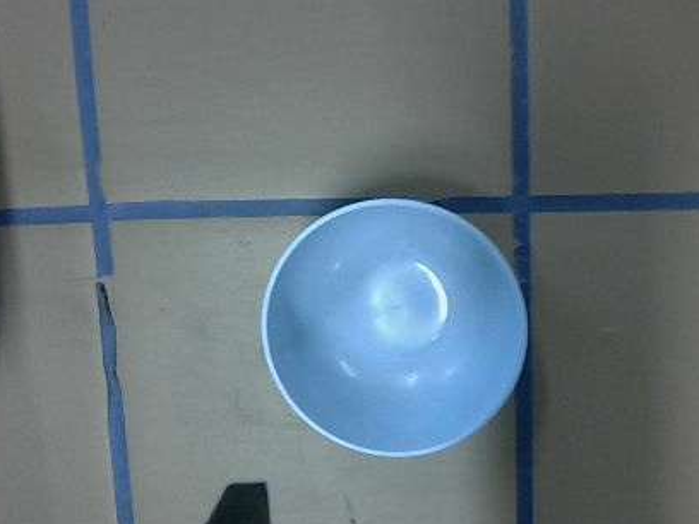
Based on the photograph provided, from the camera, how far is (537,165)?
44.0 cm

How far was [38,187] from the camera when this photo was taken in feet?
1.574

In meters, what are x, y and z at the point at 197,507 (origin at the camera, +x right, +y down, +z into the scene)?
(-0.096, 0.156, 0.526)

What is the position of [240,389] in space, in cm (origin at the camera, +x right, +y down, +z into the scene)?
(-6.6, 7.8, 50.0)

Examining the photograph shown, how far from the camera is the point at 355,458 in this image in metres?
0.503

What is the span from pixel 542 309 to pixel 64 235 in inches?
11.13

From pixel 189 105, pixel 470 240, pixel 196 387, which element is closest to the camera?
pixel 470 240

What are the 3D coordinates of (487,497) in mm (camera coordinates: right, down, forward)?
(86, 148, 499)

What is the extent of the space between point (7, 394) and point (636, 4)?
0.438 meters

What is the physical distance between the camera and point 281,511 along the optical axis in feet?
1.702

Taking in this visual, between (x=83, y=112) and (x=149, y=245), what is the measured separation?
0.273 ft

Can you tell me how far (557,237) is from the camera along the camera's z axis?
45.0 centimetres

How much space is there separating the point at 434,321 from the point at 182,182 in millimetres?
164

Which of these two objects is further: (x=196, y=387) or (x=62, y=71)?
(x=196, y=387)

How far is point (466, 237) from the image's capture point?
1.346 feet

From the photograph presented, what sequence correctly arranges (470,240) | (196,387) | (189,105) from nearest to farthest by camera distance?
(470,240), (189,105), (196,387)

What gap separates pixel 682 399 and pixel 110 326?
1.136 ft

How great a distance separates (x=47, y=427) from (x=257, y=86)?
255 mm

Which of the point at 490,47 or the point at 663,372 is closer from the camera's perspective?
the point at 490,47

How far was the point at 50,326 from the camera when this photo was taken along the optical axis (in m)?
0.505

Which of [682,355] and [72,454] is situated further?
[72,454]

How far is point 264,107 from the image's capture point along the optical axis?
45.1 cm

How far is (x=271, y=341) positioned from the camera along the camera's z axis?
0.423 meters
